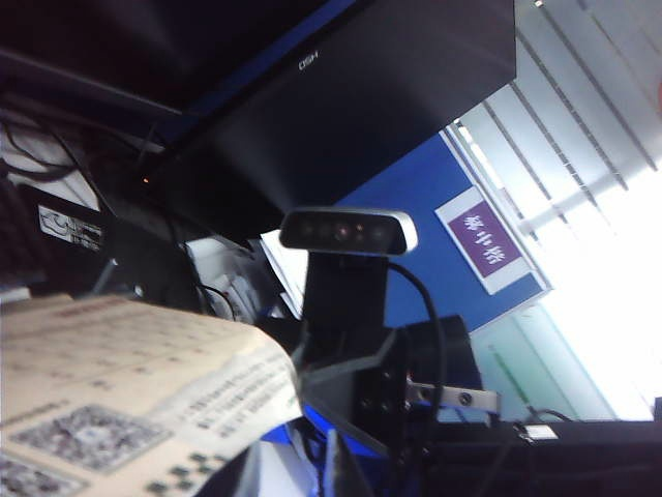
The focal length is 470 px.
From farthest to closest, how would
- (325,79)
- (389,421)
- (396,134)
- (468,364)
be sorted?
(396,134) > (325,79) > (468,364) > (389,421)

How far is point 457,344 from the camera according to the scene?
316mm

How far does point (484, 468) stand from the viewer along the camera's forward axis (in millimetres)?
322

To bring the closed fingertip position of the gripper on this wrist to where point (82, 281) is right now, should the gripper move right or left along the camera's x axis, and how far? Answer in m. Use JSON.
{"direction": "left", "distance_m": 0.236}

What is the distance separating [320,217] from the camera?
266 mm

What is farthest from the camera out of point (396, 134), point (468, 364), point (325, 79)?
point (396, 134)

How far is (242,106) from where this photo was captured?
0.535 m

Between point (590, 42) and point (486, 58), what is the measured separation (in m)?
0.296

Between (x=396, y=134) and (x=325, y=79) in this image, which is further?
(x=396, y=134)

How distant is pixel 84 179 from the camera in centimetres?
53.4

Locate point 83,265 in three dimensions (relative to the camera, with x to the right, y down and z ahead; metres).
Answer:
(-0.251, 0.015, 0.462)

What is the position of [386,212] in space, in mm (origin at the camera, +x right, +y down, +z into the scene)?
(26, -21, 264)

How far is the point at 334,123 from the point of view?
656 mm

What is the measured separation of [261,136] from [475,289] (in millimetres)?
465

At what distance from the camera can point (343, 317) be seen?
267 millimetres

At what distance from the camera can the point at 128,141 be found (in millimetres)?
654

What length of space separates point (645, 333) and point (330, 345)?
84.0 centimetres

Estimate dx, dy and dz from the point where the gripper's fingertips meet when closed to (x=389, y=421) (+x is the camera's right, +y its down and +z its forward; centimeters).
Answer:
(3.3, 4.6, 13.5)

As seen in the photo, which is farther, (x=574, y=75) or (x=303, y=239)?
(x=574, y=75)

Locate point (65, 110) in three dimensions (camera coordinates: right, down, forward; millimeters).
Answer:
(-316, -161, 544)

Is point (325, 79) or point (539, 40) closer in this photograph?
point (325, 79)

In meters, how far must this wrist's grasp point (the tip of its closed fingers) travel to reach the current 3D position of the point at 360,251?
0.171

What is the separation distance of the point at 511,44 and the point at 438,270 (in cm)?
38.1

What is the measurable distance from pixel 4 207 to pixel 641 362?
982mm

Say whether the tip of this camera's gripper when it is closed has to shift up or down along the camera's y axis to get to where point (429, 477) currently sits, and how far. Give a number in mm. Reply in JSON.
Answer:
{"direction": "down", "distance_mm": 117}

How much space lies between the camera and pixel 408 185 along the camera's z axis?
2.846 ft

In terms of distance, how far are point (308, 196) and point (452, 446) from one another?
21.11 inches
